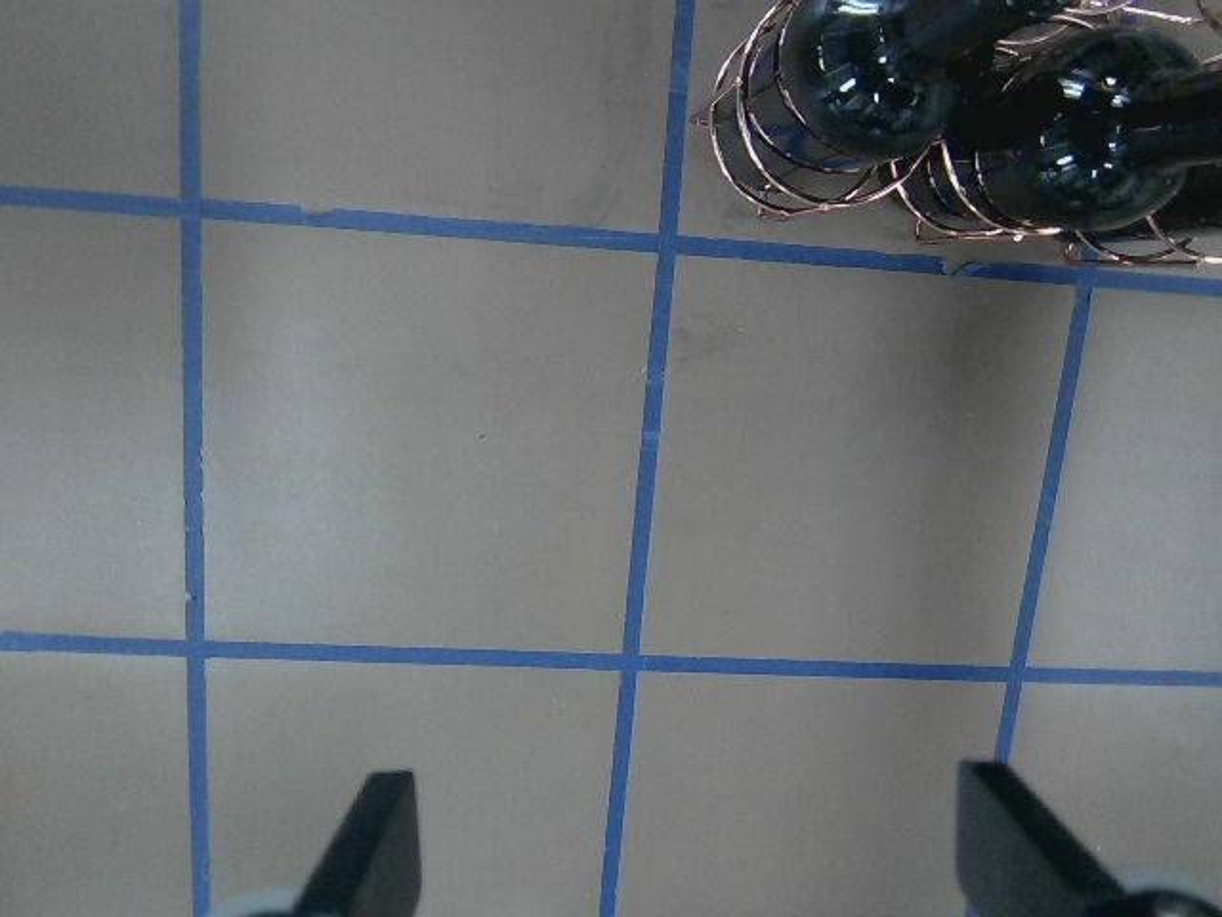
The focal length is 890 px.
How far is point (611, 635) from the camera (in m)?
0.516
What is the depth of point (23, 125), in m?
0.437
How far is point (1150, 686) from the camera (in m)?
0.553
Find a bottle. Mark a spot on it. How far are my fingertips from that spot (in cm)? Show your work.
Where the fingertips would meet: pixel (680, 778), depth ~ 16.0 cm
Bottle: pixel (1083, 142), depth ~ 31.3 cm
Forward = object depth - fingertip depth = 31.3 - 16.0 = 15.3 cm
Right of the fingertips ~ 15.4 cm
Down from the fingertips ~ -17.0 cm
Total distance = sqrt(forward**2 + right**2 + down**2) = sqrt(15.3**2 + 15.4**2 + (-17.0)**2) = 27.6 cm
